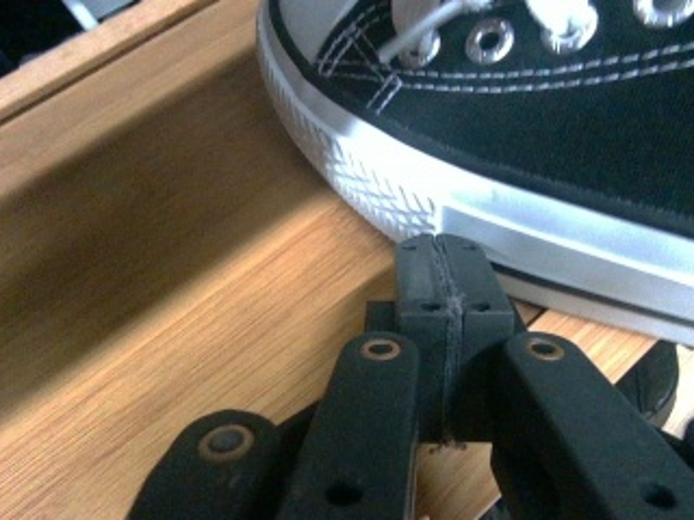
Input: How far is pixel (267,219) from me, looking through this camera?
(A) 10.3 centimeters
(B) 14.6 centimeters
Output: B
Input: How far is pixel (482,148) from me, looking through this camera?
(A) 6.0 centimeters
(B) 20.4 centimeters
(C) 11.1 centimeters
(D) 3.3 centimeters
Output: C
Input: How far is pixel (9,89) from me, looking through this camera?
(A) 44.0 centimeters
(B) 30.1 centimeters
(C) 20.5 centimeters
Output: C
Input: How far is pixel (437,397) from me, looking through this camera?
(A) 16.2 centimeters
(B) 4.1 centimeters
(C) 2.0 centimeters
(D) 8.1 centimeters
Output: D
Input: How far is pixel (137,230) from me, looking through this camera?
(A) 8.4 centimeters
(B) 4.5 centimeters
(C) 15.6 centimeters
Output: C
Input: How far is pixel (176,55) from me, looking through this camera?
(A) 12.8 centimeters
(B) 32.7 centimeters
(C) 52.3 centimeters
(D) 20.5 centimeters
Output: D
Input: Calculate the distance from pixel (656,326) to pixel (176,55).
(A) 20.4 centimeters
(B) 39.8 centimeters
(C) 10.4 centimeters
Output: A
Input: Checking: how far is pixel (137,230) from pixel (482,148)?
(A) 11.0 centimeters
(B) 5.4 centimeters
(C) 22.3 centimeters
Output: A
